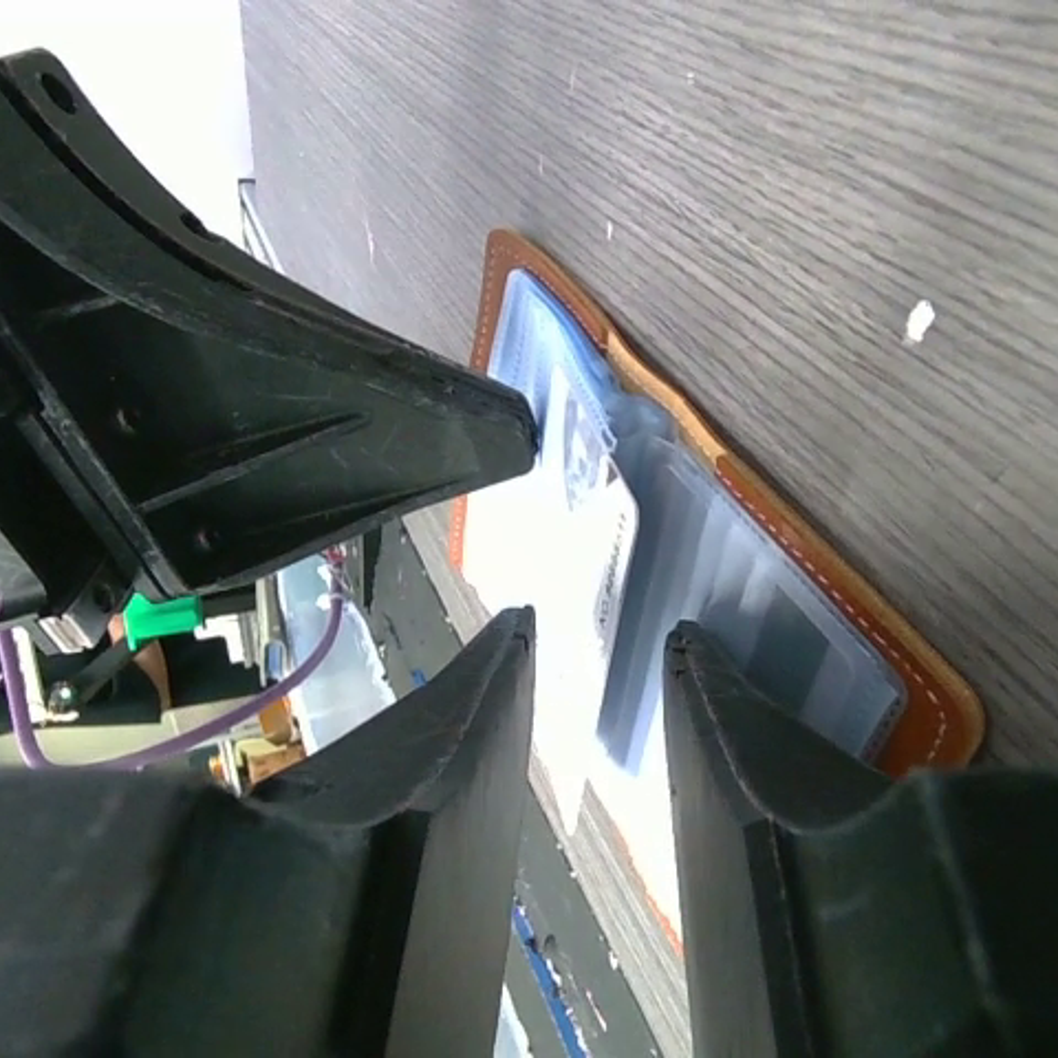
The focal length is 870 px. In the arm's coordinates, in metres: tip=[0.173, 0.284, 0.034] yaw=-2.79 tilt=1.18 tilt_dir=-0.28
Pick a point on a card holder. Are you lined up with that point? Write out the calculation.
Card holder: at (728, 556)
Spot straight below the gripper: (701, 611)
Gap right in the picture ≈ 0.012 m
Gap up in the picture ≈ 0.015 m
Picture right, in the arm's axes = (cos(yaw), sin(yaw)) = (cos(-2.79), sin(-2.79)) = (-0.939, -0.344)
Picture up, in the arm's axes = (-sin(yaw), cos(yaw)) = (0.344, -0.939)
Move = gap right × picture right + gap up × picture up = 0.012 × (-0.939, -0.344) + 0.015 × (0.344, -0.939) = (-0.006, -0.018) m
New position = tip + move = (0.173, 0.284) + (-0.006, -0.018) = (0.167, 0.266) m
Distance to move = √((-0.006)² + (-0.018)²) = 0.019 m
Lined up (within 0.02 m)? 0.019 < 0.02, so yes
